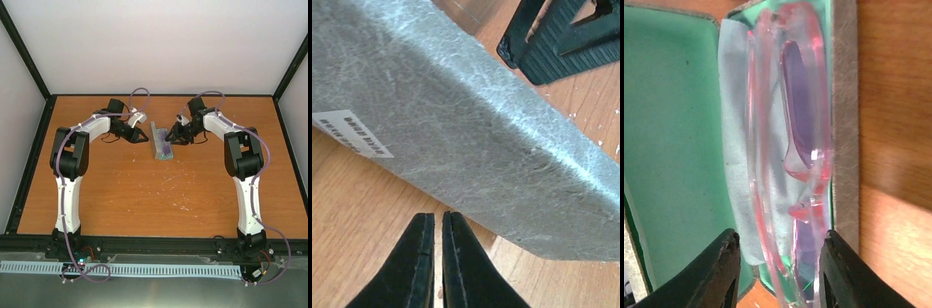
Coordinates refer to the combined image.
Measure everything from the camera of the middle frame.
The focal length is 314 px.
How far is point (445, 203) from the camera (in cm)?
12.7
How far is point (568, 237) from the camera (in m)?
0.12
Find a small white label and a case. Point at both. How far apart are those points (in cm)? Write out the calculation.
Small white label: pixel (350, 133), depth ≈ 10.4 cm
Case: pixel (444, 109), depth ≈ 7.8 cm
Offset in the image plane ≈ 3.1 cm
Depth offset = 10.4 - 7.8 = 2.6 cm
Straight-line distance = √(offset in the image plane² + depth offset²) = √(3.1² + 2.6²) = 4.0 cm
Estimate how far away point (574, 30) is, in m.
0.13
